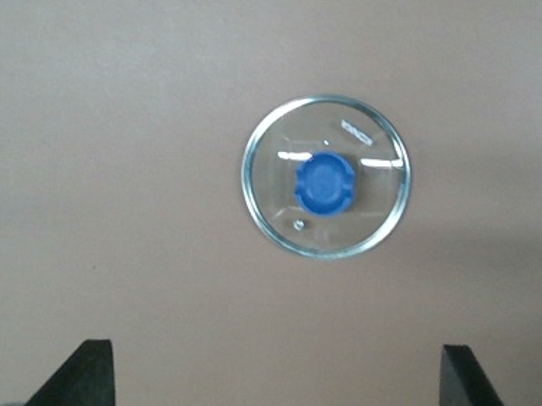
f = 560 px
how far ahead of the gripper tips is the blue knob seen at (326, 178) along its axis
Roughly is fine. 36 cm
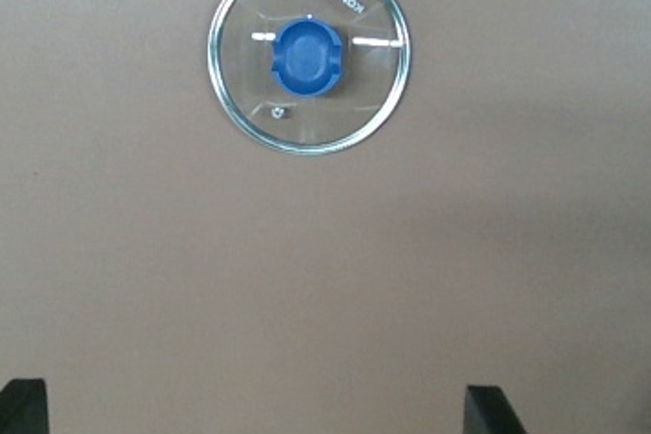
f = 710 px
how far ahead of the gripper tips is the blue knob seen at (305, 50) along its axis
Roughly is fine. 40 cm
